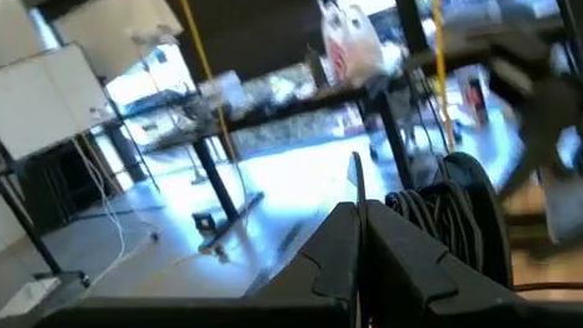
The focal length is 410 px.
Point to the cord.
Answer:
(360,192)

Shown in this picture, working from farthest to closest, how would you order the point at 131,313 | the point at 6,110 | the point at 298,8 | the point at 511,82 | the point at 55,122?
the point at 55,122, the point at 6,110, the point at 298,8, the point at 511,82, the point at 131,313

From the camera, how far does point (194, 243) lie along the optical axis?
2.910 m

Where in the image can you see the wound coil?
[466, 193]

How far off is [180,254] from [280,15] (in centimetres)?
199.2

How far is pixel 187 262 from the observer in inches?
106.53

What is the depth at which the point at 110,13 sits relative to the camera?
3.782 meters

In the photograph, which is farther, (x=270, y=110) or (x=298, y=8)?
(x=298, y=8)

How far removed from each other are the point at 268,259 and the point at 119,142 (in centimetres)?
276.3

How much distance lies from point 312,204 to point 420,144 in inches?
34.65

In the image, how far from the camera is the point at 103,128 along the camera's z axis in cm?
424.2

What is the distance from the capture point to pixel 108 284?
279.9cm

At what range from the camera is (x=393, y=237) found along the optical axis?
3.11 inches

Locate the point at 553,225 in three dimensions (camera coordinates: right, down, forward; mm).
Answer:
(328, 78, 488)

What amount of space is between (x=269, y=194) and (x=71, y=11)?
8.633 feet

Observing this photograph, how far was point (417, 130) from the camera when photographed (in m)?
2.832

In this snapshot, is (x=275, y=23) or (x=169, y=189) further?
(x=169, y=189)

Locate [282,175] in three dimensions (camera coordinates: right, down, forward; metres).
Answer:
(-0.077, 0.102, 3.562)

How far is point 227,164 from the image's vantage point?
12.326 ft
